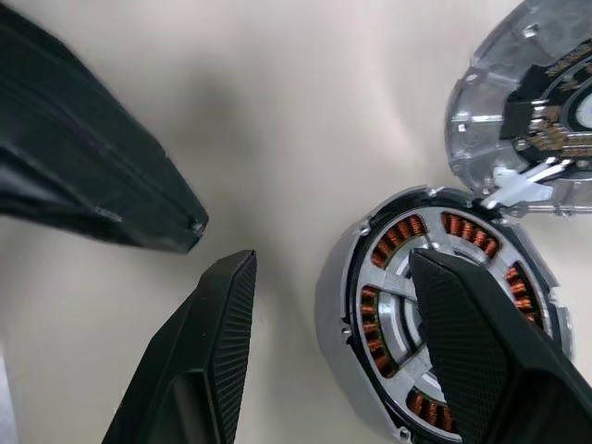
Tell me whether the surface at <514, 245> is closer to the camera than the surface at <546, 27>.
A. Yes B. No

B

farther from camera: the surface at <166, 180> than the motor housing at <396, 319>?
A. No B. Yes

A

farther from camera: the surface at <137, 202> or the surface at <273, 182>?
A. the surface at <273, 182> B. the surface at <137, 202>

A

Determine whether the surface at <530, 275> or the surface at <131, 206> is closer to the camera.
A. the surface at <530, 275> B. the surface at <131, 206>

B

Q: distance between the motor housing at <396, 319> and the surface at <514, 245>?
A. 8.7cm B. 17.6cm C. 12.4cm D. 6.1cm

D

